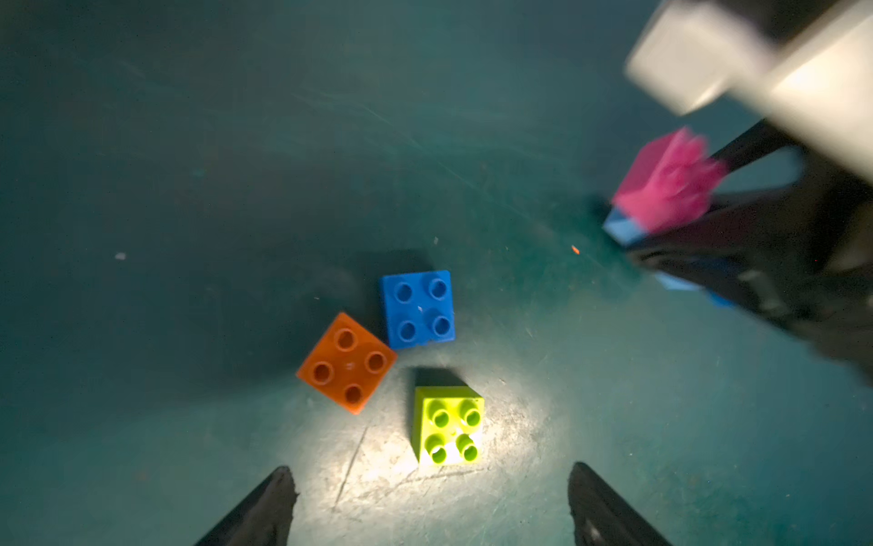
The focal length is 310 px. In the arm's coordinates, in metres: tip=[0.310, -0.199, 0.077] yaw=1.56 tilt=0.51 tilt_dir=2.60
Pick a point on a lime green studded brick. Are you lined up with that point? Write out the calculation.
Lime green studded brick: pixel (448, 424)
Going straight down, the gripper lands at: (397, 389)
Offset right in the picture ≈ 0.020 m
Offset up in the picture ≈ -0.011 m
Picture right, in the arm's axes = (cos(yaw), sin(yaw)) = (cos(1.56), sin(1.56)) = (0.011, 1.000)
Picture up, in the arm's axes = (-sin(yaw), cos(yaw)) = (-1.000, 0.011)
Move = offset right * picture right + offset up * picture up = 0.020 * (0.011, 1.000) + (-0.011) * (-1.000, 0.011) = (0.011, 0.020) m
Goal = tip + move = (0.310, -0.199) + (0.011, 0.020) = (0.321, -0.179) m
Distance to move = sqrt(0.011^2 + 0.020^2) = 0.023 m
Lined up (within 0.02 m)? 0.023 >= 0.02, so no
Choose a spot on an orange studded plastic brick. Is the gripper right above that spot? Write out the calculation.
Orange studded plastic brick: pixel (347, 363)
Going straight down, the gripper lands at: (397, 389)
Offset right in the picture ≈ -0.025 m
Offset up in the picture ≈ 0.019 m
Picture right, in the arm's axes = (cos(yaw), sin(yaw)) = (cos(1.56), sin(1.56)) = (0.011, 1.000)
Picture up, in the arm's axes = (-sin(yaw), cos(yaw)) = (-1.000, 0.011)
Move = offset right * picture right + offset up * picture up = -0.025 * (0.011, 1.000) + 0.019 * (-1.000, 0.011) = (-0.019, -0.025) m
Goal = tip + move = (0.310, -0.199) + (-0.019, -0.025) = (0.291, -0.224) m
Distance to move = sqrt((-0.019)^2 + (-0.025)^2) = 0.031 m
Lined up (within 0.02 m)? 0.031 >= 0.02, so no
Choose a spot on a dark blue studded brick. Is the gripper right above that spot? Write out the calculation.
Dark blue studded brick: pixel (418, 310)
Going straight down, the gripper lands at: (397, 389)
Offset right in the picture ≈ 0.007 m
Offset up in the picture ≈ 0.039 m
Picture right, in the arm's axes = (cos(yaw), sin(yaw)) = (cos(1.56), sin(1.56)) = (0.011, 1.000)
Picture up, in the arm's axes = (-sin(yaw), cos(yaw)) = (-1.000, 0.011)
Move = offset right * picture right + offset up * picture up = 0.007 * (0.011, 1.000) + 0.039 * (-1.000, 0.011) = (-0.039, 0.007) m
Goal = tip + move = (0.310, -0.199) + (-0.039, 0.007) = (0.271, -0.192) m
Distance to move = sqrt((-0.039)^2 + 0.007^2) = 0.040 m
Lined up (within 0.02 m)? 0.040 >= 0.02, so no
